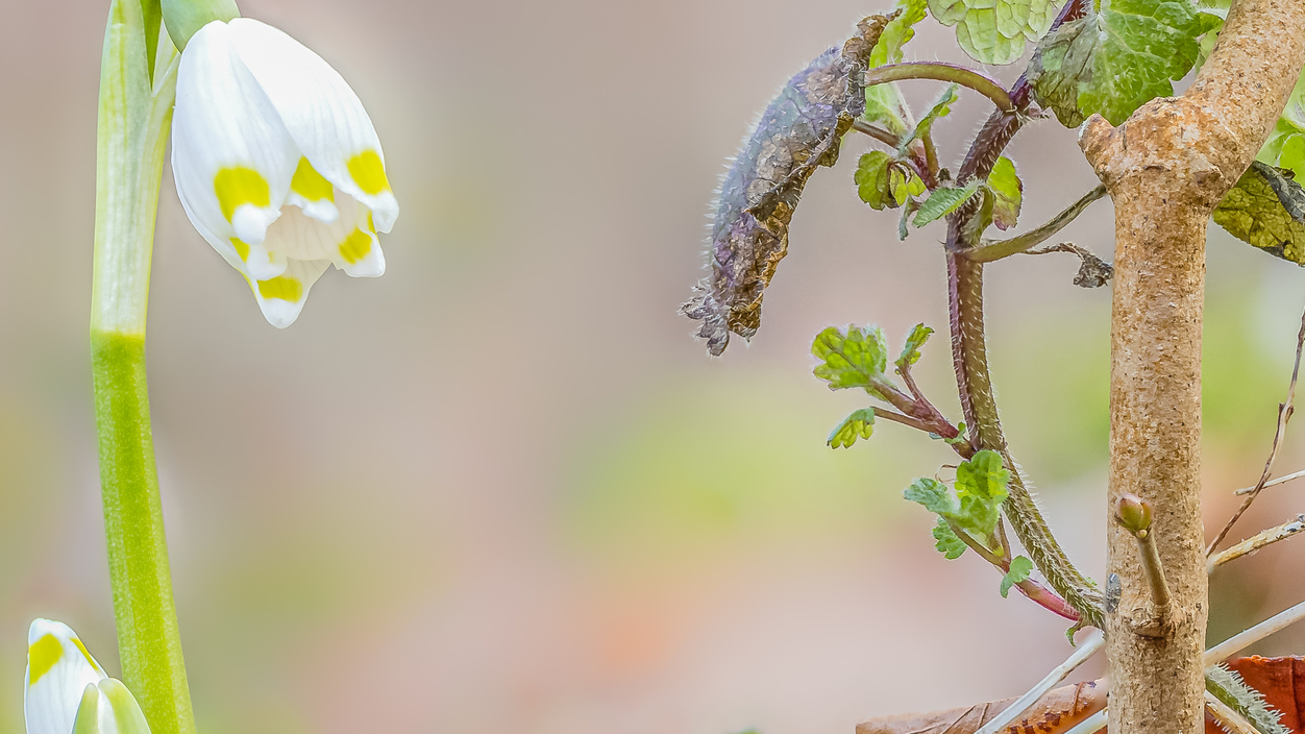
camera range to the spot at pixel (123, 245):
11.0 centimeters
distance from the white flower near (275, 164) to the white petal near (226, 145):
0.4 centimeters
viewer distance to the white petal near (226, 145):
9.7 centimeters
